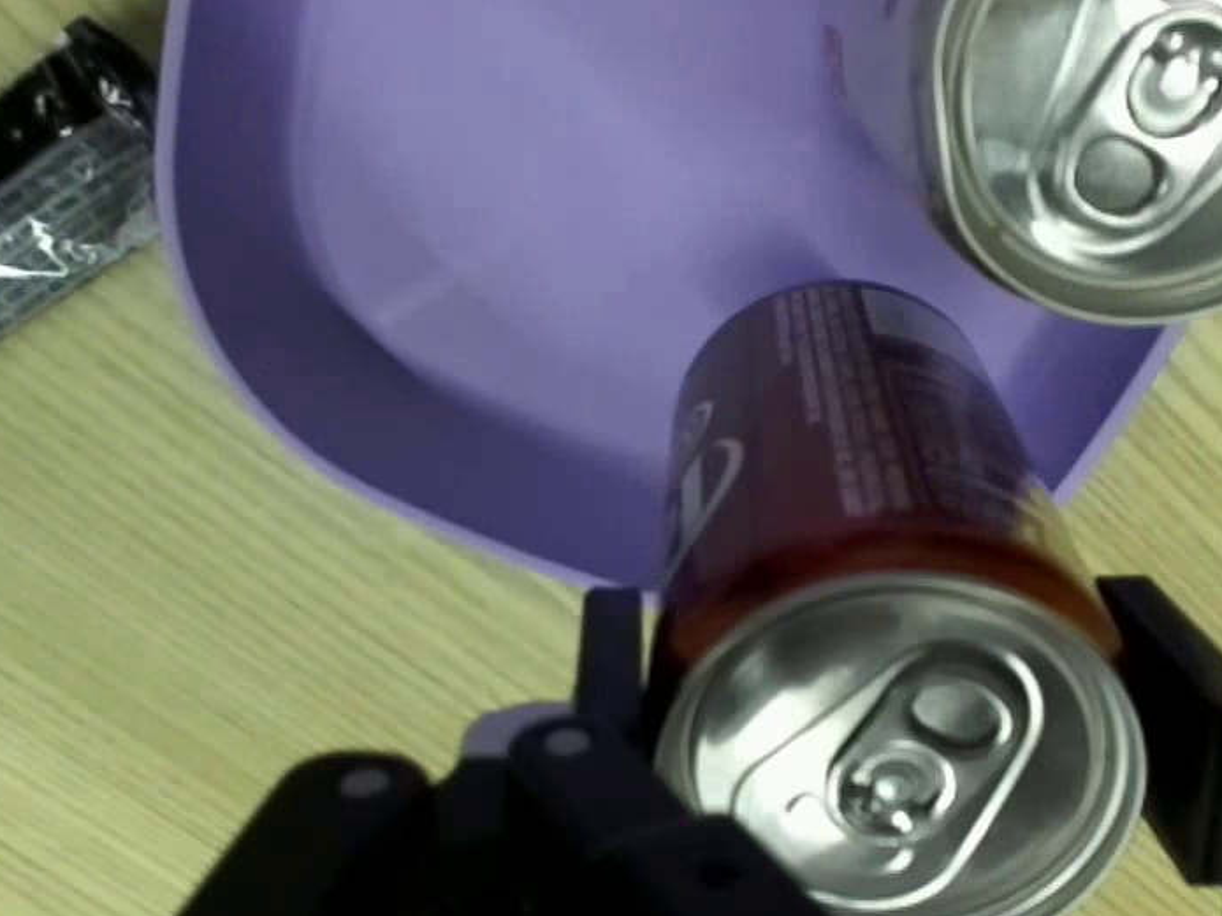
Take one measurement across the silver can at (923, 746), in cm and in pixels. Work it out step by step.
Actual span ~ 4.9 cm
Edges: (753, 614), (1096, 880)
Span in the image = sqrt((1096 - 753)**2 + (880 - 614)**2) = 434 px
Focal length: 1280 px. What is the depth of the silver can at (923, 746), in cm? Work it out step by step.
Depth = focal length * actual span / span in the image = 1280 * 4.9 / 434 = 14.5 cm
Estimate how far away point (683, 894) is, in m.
0.089
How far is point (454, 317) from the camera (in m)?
0.269
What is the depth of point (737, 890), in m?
0.090
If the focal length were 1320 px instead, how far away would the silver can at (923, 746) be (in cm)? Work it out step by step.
Depth = focal length * actual span / span in the image = 1320 * 4.9 / 434 = 14.9 cm
